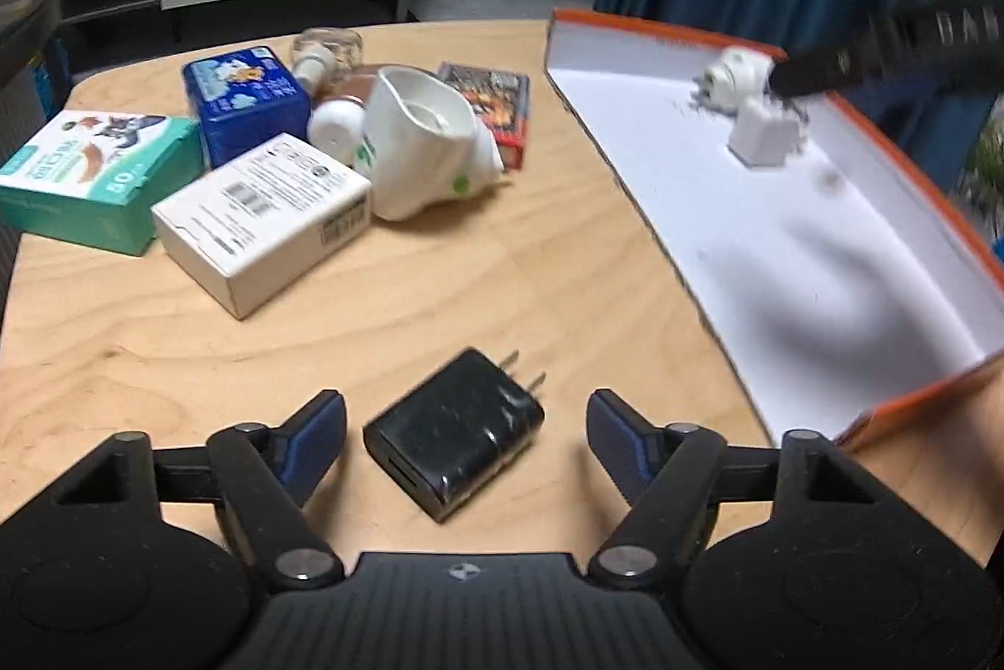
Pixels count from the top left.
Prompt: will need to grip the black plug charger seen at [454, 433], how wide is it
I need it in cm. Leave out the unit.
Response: 4.7

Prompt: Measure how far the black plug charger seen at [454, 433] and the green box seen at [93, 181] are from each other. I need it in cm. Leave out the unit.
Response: 18.4

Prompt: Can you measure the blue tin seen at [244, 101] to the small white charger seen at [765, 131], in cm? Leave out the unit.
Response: 30.6

